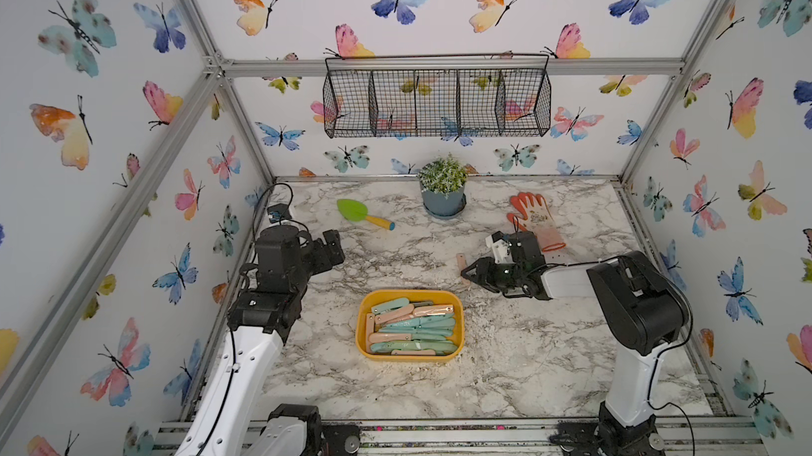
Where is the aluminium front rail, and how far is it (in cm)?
(434, 443), 76.7 cm
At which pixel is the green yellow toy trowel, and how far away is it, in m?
(354, 210), 1.161 m
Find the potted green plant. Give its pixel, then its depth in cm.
(443, 179), 101.0 cm
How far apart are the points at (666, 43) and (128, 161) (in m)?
1.23
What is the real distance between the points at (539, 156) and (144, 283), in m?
1.10
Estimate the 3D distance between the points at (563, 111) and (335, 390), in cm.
95.0
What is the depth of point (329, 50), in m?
0.95
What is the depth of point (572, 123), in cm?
113.3
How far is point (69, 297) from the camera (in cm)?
53.3
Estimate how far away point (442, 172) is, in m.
1.01
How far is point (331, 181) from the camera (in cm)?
124.5
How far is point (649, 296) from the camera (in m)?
0.55
